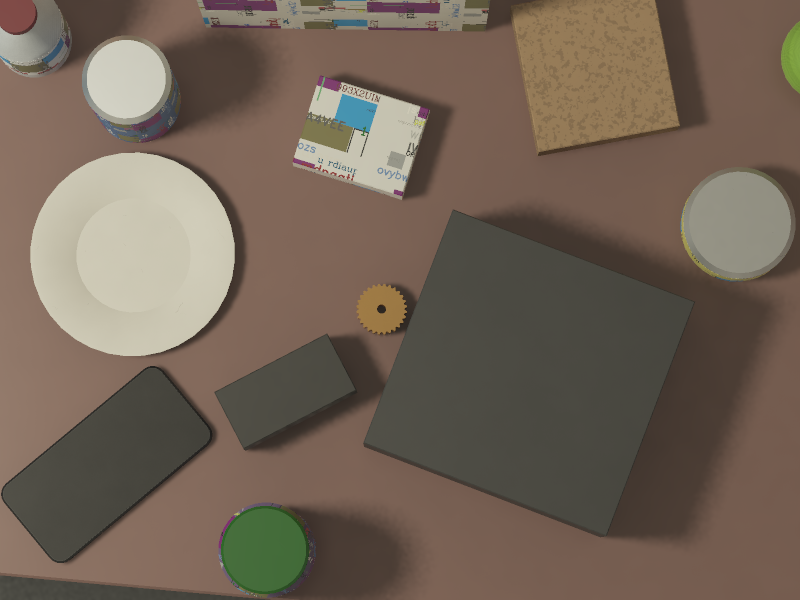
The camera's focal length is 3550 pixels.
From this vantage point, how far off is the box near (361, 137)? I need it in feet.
approx. 9 feet
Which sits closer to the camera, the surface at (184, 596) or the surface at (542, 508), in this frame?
the surface at (542, 508)
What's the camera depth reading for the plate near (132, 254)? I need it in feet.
approx. 9 feet
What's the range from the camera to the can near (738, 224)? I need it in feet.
approx. 9 feet
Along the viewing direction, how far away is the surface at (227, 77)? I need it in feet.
approx. 9 feet
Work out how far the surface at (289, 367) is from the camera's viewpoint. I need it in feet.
approx. 9 feet
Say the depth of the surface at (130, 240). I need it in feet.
approx. 9 feet
